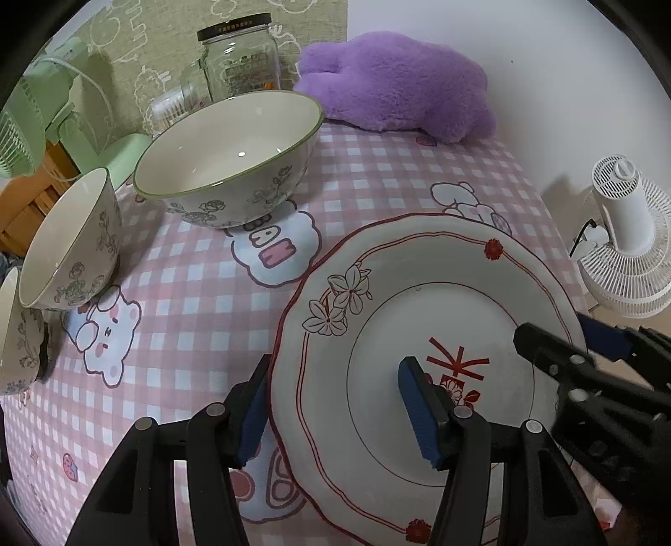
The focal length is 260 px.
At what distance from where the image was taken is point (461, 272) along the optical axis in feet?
0.450

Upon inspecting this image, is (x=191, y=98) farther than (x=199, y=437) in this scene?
Yes

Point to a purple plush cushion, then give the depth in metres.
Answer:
[398, 88], 0.184 metres

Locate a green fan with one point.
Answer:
(25, 126)

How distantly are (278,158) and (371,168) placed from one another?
0.392 ft

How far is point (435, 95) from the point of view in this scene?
0.184 meters

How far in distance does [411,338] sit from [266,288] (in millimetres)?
88

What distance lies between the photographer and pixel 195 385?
12.5 cm

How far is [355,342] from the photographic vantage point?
124mm

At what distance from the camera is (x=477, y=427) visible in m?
0.065

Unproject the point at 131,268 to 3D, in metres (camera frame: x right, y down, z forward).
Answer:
(-0.168, -0.021, 0.160)

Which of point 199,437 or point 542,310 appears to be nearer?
point 199,437

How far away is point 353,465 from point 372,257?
0.098 meters

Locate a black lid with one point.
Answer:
[235, 27]

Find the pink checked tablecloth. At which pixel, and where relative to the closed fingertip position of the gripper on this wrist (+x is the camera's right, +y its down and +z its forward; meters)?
(201, 290), offset (-0.088, -0.037, 0.020)

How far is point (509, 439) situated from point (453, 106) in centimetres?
27.4

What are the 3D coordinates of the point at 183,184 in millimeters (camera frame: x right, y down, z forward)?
(-112, -79, 150)

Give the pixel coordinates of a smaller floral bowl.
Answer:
[71,239]

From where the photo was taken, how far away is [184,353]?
0.133m

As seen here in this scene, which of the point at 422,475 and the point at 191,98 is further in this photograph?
the point at 191,98

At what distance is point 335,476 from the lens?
8.4 centimetres

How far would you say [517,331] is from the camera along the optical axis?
0.372ft
